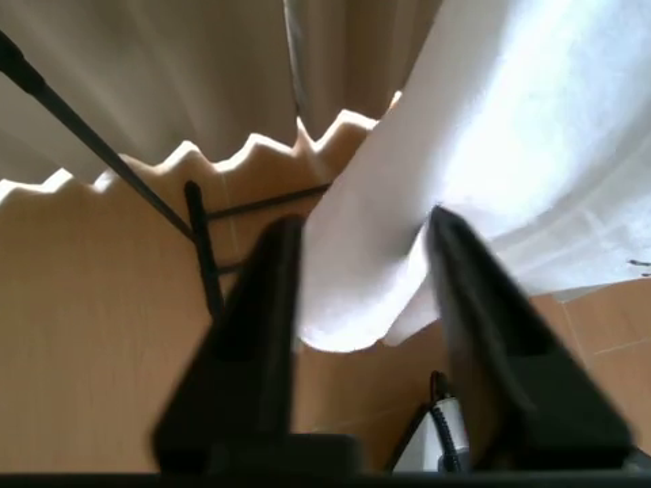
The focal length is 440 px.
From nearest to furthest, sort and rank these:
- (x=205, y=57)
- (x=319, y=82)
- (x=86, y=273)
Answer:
(x=205, y=57) → (x=319, y=82) → (x=86, y=273)

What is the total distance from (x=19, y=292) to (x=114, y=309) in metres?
0.28

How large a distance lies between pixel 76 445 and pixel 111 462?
0.10 m

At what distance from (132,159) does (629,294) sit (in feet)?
4.76

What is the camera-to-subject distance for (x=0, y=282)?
1.25 metres

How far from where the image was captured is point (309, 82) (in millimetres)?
1046

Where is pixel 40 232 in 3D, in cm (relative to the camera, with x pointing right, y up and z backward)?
(-83.0, 3.4, -129.0)

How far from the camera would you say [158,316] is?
1.21m

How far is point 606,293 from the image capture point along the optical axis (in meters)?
1.19

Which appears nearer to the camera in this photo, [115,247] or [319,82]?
[319,82]

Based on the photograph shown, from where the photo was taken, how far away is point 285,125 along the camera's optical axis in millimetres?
1233

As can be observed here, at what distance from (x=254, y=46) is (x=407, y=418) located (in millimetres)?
941

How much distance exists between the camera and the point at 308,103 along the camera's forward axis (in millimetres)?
1140

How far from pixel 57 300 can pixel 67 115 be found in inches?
32.92

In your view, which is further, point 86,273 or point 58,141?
point 86,273

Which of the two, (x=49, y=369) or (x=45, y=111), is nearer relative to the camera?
(x=45, y=111)

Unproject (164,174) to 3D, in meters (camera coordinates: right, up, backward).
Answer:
(-0.475, 0.208, -1.316)

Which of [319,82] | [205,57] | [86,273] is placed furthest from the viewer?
[86,273]

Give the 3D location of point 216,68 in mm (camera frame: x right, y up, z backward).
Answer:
(-235, 381, -957)

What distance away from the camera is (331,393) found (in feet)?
3.73

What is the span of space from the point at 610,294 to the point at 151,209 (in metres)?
1.31

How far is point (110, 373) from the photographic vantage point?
1167 millimetres

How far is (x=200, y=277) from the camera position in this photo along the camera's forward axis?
4.036 ft
